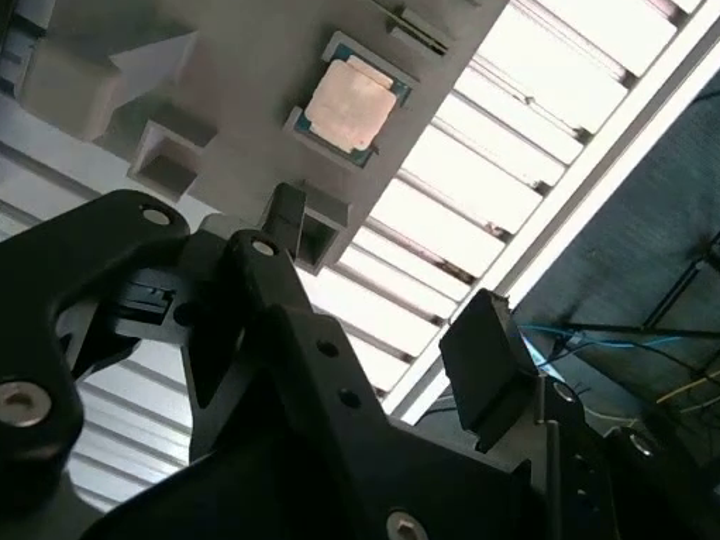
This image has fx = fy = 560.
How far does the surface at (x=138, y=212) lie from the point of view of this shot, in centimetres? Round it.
Along the camera's viewing axis, the surface at (x=138, y=212) is 10 cm out.

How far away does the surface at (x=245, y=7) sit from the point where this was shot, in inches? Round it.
The depth of the surface at (x=245, y=7) is 12 in.

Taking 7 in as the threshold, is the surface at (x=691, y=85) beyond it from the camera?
Yep.

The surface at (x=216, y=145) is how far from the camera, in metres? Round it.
From the lens, the surface at (x=216, y=145) is about 0.35 m away.

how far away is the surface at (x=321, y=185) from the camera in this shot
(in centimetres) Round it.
From where the picture was taken, the surface at (x=321, y=185) is about 36 cm away.

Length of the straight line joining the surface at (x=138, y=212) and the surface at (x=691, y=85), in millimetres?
As the crow flies, the surface at (x=138, y=212) to the surface at (x=691, y=85) is 350 mm.

